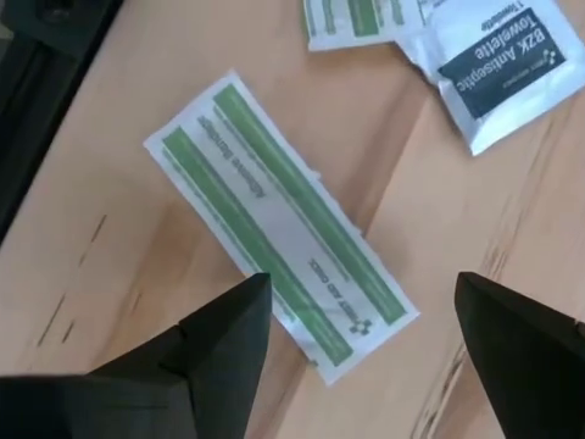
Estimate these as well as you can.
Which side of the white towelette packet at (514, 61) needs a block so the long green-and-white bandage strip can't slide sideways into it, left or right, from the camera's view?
left

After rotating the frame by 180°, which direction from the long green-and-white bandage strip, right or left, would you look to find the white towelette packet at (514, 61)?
left

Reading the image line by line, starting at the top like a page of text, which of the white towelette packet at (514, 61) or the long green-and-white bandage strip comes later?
the long green-and-white bandage strip

